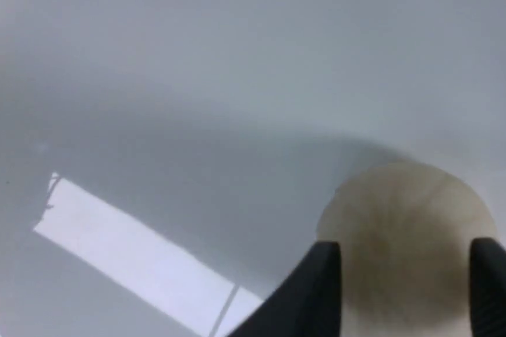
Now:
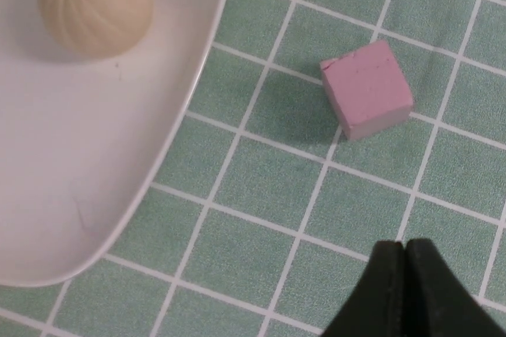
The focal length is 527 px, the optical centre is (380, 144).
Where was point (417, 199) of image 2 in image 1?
out of view
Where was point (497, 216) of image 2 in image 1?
out of view
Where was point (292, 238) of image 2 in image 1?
out of view
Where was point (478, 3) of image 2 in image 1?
out of view
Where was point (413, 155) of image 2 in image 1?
out of view
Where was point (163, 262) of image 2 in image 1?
out of view
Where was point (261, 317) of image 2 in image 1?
out of view
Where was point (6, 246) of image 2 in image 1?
out of view
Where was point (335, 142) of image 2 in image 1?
out of view
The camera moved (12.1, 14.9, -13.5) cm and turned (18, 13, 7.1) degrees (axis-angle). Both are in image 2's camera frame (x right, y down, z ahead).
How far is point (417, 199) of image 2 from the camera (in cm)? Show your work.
Same point in image 1: out of view, so can't triangulate
Depth by eye ≈ 28.4 cm
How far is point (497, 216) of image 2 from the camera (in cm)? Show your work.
Same point in image 1: out of view, so can't triangulate
Depth by eye ≈ 28.4 cm
